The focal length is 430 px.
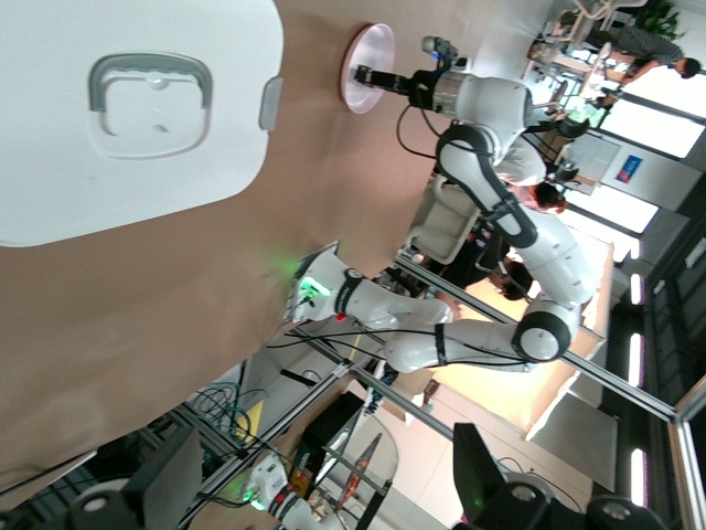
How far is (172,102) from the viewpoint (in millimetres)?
409

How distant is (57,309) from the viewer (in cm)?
58.2

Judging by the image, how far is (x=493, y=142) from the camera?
0.669 m

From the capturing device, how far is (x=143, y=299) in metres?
0.700

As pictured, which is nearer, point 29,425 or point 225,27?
point 225,27

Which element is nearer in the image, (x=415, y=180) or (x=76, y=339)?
(x=76, y=339)

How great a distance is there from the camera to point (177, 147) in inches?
17.30

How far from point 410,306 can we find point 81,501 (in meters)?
0.977

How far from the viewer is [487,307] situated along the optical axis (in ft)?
5.362

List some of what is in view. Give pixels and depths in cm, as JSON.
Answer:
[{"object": "box lid", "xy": [143, 109], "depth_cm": 38.8}, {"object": "pink plate", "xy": [375, 44], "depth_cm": 88.9}]

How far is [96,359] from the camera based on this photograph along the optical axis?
2.217 feet

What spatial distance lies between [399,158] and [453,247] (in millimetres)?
1116

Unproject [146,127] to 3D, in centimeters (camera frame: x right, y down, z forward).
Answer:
(-19.8, -13.3, 39.9)

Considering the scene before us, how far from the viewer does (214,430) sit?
1.469 meters

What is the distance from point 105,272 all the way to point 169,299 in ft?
0.484

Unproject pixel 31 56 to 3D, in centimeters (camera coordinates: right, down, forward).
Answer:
(-22.7, -14.9, 29.7)

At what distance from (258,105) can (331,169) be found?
0.501 meters

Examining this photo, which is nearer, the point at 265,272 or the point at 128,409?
the point at 128,409
